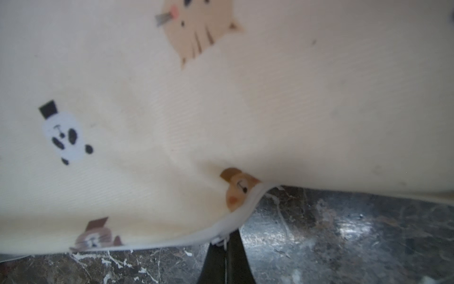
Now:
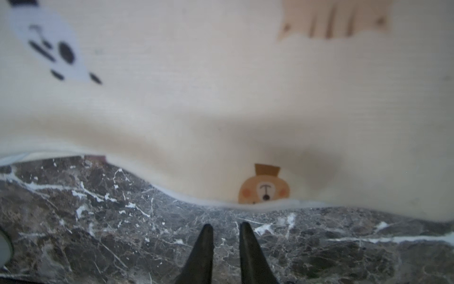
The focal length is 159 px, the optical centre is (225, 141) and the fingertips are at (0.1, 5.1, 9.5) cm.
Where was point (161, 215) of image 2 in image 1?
[167, 280]
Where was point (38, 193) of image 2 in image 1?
[80, 263]
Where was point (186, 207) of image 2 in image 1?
[188, 269]
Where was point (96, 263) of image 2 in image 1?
out of view
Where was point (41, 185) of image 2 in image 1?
[82, 255]
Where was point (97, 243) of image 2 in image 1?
out of view
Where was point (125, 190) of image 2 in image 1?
[138, 255]
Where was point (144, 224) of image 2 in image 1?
out of view
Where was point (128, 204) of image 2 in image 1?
[141, 269]
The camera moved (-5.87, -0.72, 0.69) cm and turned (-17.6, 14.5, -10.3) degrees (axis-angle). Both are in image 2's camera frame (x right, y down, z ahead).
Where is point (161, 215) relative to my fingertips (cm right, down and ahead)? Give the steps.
In image 1: (167, 280)
Lens distortion: small
With the camera's turn undone = (167, 280) rotated by (17.6, -14.5, 10.3) degrees = (113, 208)
Disparity in x = 113 - 161 = -48 px
Pixels from centre = 113 - 225 = -112 px
Depth = (focal length * move right - pixels from centre * move ahead) / disparity = (159 * (-5.87) - (-112) * 0.69) / (-48) = (-933.33 - (-77.28)) / (-48) = -856.05 / (-48) = 17.8 cm
Right of the camera ~ -7.1 cm
Down from the camera ~ 7.7 cm
Offset = (right, down, depth) - fingertips = (-7.1, 7.7, 17.8) - (0.1, 5.1, 9.5) = (-7.2, 2.6, 8.3) cm
Is that point where the fingertips would close? no
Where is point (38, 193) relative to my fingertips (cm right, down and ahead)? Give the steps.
In image 1: (80, 263)
Lens distortion: small
With the camera's turn undone = (80, 263) rotated by (17.6, -14.5, 10.3) degrees = (0, 191)
Disparity in x = 0 - 38 = -38 px
Pixels from centre = 0 - 225 = -225 px
Depth = (focal length * move right - pixels from centre * move ahead) / disparity = (159 * (-5.87) - (-225) * 0.69) / (-38) = (-933.33 - (-155.25)) / (-38) = -778.08 / (-38) = 20.5 cm
Right of the camera ~ -24.1 cm
Down from the camera ~ 6.3 cm
Offset = (right, down, depth) - fingertips = (-24.1, 6.3, 20.5) - (0.1, 5.1, 9.5) = (-24.2, 1.2, 11.0) cm
Is that point where the fingertips would close? no
